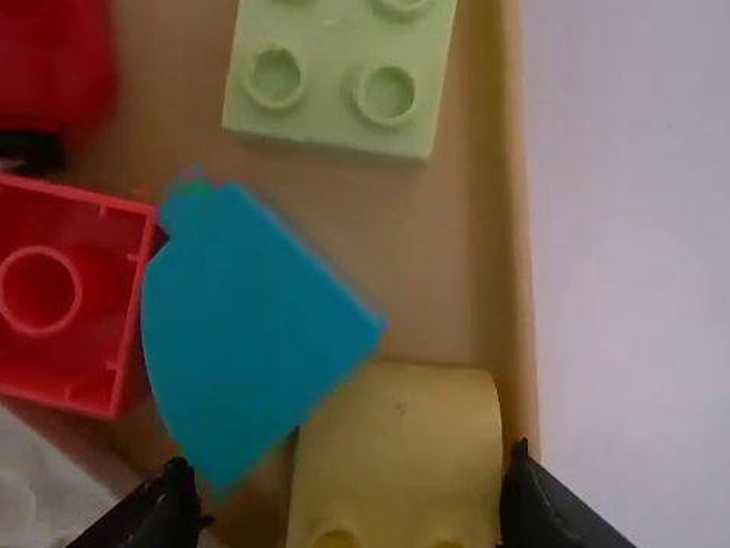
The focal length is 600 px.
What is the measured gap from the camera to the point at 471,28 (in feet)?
0.350

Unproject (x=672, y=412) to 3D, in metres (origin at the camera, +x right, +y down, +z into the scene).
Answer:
(0.057, 0.026, 0.114)

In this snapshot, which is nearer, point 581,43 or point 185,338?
point 185,338

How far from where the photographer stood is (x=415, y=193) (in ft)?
0.356

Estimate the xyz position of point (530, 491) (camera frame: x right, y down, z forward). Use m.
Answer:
(0.022, 0.030, 0.083)

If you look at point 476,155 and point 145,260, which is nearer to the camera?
point 145,260

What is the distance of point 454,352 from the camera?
0.363 ft

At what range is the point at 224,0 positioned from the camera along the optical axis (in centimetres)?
10.7

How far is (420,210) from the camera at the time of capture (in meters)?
0.109

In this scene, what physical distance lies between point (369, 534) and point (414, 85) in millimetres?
67

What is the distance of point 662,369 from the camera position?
113mm

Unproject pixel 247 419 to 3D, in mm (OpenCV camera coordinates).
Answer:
(-16, 19, 80)

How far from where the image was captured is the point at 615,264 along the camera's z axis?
0.112 m

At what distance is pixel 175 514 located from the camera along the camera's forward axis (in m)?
0.081

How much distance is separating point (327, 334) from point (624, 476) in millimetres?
72

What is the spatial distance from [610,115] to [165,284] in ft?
0.273

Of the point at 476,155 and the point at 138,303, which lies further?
the point at 476,155

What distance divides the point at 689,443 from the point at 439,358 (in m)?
0.050

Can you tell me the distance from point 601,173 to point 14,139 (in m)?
0.099

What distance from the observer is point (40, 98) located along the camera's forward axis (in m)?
0.086

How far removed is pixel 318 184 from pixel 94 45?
0.042 metres
